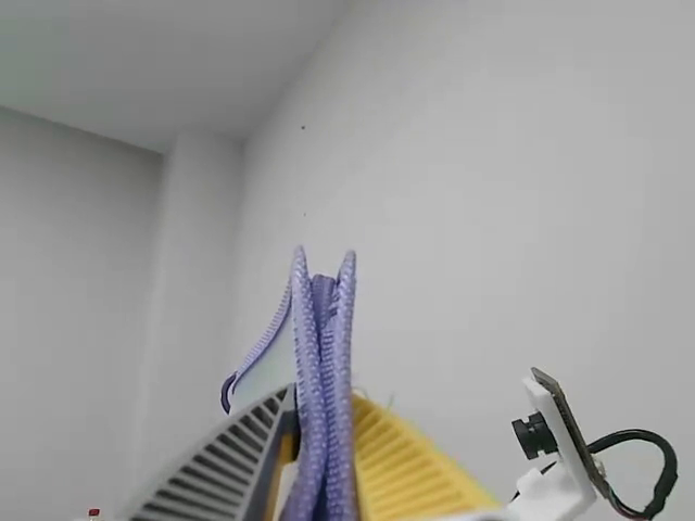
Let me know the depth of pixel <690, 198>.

406 millimeters

